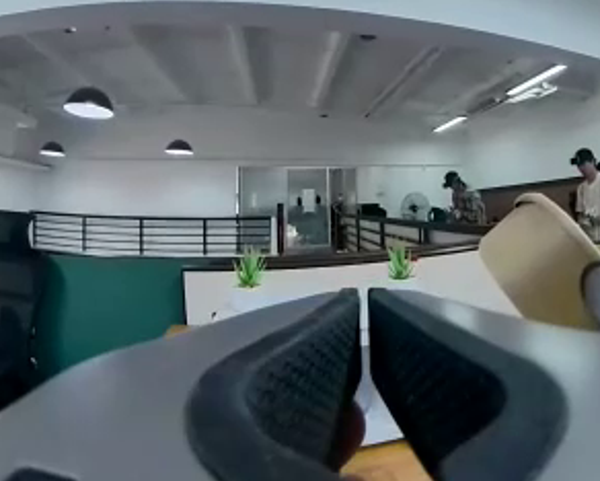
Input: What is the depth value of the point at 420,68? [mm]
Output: Maybe 3351 millimetres.
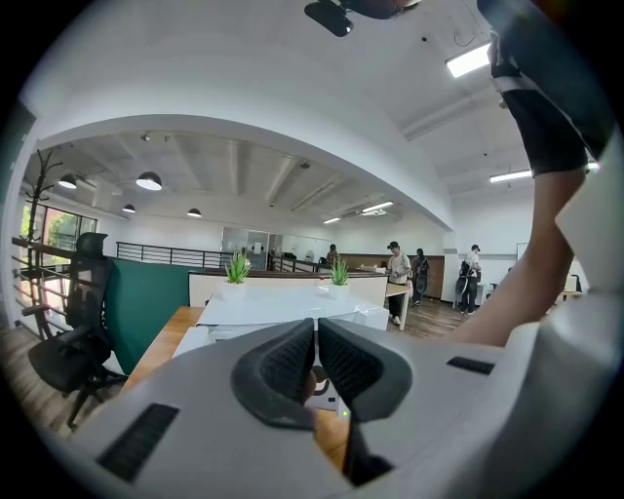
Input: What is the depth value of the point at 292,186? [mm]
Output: Maybe 3896 millimetres.
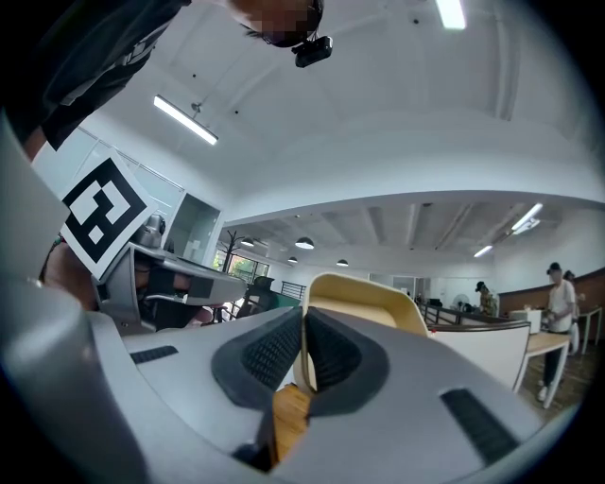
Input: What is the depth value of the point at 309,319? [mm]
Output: Maybe 100 millimetres.
